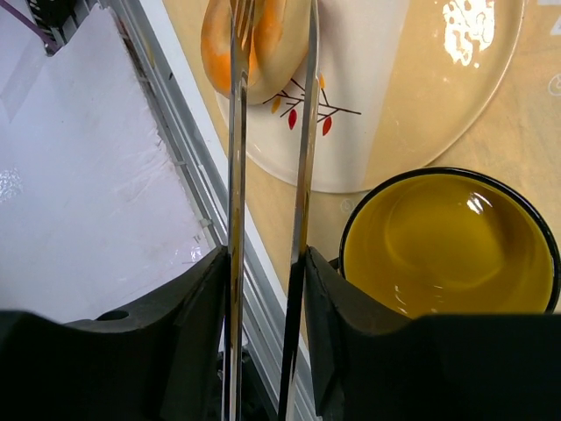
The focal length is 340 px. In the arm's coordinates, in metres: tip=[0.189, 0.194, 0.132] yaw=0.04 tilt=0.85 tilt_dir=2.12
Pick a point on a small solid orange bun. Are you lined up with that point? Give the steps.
Small solid orange bun: pixel (281, 21)
Going straight down, the gripper lands at: (349, 216)
Offset right in the picture ≈ -0.028 m
Offset up in the picture ≈ 0.118 m
Picture right, in the arm's axes = (cos(yaw), sin(yaw)) = (cos(0.04), sin(0.04)) = (0.999, 0.040)
Picture up, in the arm's axes = (-sin(yaw), cos(yaw)) = (-0.040, 0.999)
Move = offset right * picture right + offset up * picture up = -0.028 * (0.999, 0.040) + 0.118 * (-0.040, 0.999) = (-0.033, 0.117) m
Goal = tip + move = (0.189, 0.194) + (-0.033, 0.117) = (0.156, 0.311) m
Length of the move = sqrt((-0.033)^2 + 0.117^2) = 0.122 m
Lined up (within 0.02 m)? 0.122 >= 0.02, so no
